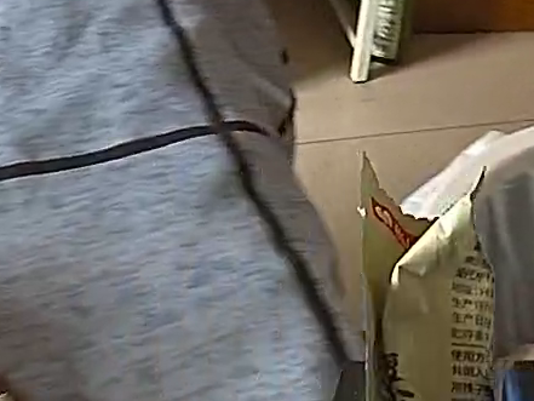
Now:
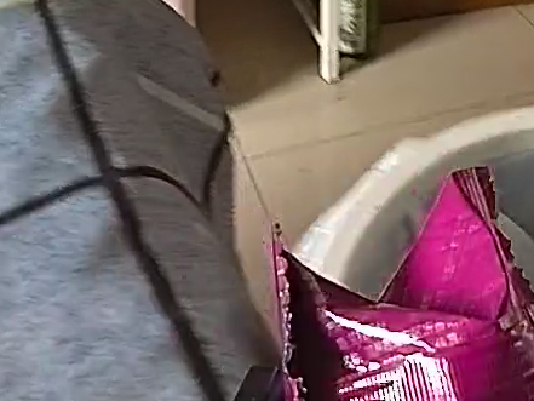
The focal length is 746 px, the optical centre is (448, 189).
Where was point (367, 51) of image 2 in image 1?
[397, 58]
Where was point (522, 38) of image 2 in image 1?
out of view
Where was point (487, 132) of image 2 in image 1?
out of view
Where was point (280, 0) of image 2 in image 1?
out of view
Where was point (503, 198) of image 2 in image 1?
out of view
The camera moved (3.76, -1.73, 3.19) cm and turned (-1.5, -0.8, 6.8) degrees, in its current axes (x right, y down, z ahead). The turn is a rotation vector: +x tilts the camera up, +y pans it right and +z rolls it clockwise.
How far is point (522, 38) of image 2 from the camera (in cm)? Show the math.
Match in image 1: out of view, so can't triangulate
Estimated depth ≈ 132.6 cm
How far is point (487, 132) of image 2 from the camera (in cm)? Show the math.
Match in image 1: out of view, so can't triangulate
Estimated depth ≈ 30.1 cm
